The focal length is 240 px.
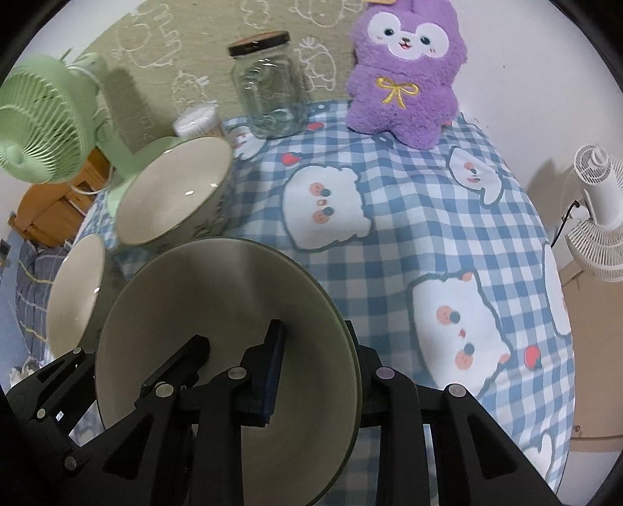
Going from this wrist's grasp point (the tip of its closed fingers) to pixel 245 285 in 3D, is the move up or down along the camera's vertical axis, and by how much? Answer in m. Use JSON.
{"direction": "up", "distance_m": 0.028}

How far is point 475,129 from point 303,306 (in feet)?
1.205

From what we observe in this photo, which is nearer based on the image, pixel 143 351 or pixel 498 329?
pixel 143 351

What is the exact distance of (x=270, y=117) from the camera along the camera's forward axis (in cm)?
24.5

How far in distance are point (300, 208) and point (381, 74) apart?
17.5cm

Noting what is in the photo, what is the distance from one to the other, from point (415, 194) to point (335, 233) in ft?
0.275

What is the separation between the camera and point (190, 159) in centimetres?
20.0

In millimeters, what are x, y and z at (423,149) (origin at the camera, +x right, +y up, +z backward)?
(135, 140, -238)

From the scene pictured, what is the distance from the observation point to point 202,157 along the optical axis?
19.7cm

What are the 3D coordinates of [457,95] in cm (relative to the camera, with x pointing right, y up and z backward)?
(23.9, 27.7, -25.7)

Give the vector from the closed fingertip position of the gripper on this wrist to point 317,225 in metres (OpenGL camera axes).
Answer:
(0.005, 0.072, -0.078)

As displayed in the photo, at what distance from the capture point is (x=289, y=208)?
0.219 metres

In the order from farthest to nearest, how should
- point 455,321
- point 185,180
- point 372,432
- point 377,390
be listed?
point 185,180, point 455,321, point 372,432, point 377,390

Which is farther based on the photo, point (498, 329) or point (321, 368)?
point (498, 329)

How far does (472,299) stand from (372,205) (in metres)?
0.120

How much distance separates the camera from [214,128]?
0.233 metres

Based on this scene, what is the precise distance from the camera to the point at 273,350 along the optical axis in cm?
9.3

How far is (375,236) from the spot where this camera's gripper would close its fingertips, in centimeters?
10.5

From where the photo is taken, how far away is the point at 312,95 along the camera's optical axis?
0.298 m

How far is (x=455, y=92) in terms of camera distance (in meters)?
0.254

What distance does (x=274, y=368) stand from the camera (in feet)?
0.281

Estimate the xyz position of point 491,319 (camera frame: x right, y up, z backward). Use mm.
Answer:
(144, -42, -147)

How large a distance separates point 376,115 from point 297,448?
0.987 ft

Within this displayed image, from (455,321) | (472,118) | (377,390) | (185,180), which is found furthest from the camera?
(472,118)

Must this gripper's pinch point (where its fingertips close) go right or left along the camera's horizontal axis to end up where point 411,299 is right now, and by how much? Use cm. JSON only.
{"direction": "right", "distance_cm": 7.3}

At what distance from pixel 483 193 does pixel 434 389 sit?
21.9 centimetres
